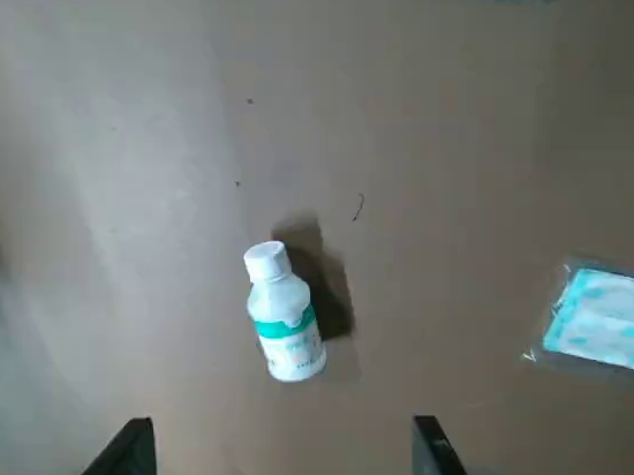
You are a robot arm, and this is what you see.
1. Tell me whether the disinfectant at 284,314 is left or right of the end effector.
From what I can see, left.
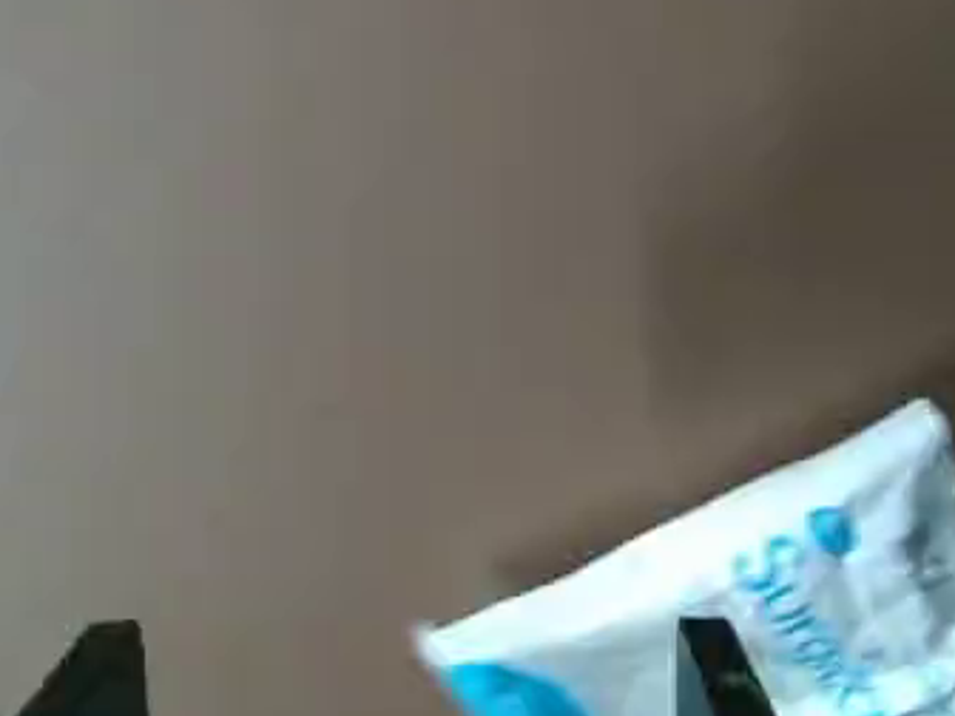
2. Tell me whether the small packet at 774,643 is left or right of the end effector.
From what I can see, right.
